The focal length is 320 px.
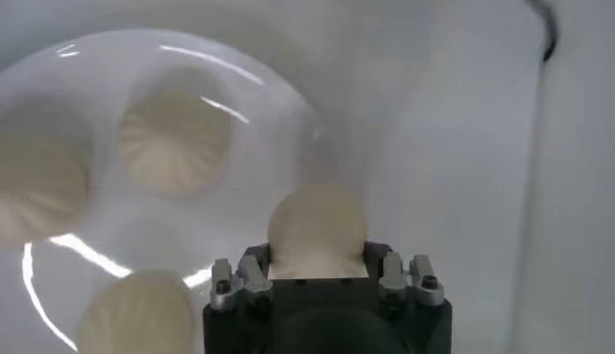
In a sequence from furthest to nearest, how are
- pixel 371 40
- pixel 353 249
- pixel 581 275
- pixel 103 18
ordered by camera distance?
1. pixel 581 275
2. pixel 371 40
3. pixel 103 18
4. pixel 353 249

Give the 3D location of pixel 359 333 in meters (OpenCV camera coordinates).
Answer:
(0.020, 0.059, 0.124)

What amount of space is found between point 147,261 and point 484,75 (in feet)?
1.22

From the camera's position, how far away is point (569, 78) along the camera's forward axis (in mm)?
351

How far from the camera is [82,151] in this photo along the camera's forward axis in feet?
0.81

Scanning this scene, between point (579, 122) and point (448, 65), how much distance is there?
17.2cm

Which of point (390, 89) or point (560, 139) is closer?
point (390, 89)

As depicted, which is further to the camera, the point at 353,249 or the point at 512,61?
the point at 512,61

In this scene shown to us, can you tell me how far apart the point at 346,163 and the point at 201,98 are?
0.459ft

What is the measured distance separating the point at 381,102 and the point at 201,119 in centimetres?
16.9

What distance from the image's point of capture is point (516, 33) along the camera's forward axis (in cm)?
34.2

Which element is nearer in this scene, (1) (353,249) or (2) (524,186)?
(1) (353,249)

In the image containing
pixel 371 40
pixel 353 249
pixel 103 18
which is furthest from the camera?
pixel 371 40

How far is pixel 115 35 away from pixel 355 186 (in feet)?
0.76

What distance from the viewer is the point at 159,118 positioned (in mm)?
239

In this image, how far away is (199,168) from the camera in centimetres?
25.4

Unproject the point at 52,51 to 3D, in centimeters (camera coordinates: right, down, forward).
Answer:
(-18.8, -9.6, 22.9)

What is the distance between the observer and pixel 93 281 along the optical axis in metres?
0.25

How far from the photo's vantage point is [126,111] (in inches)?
9.75

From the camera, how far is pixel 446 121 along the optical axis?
32.1cm

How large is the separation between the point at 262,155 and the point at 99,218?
0.14 meters

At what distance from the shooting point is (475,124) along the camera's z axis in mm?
328

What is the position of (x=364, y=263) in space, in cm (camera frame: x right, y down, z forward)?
(4.0, 5.8, 22.9)
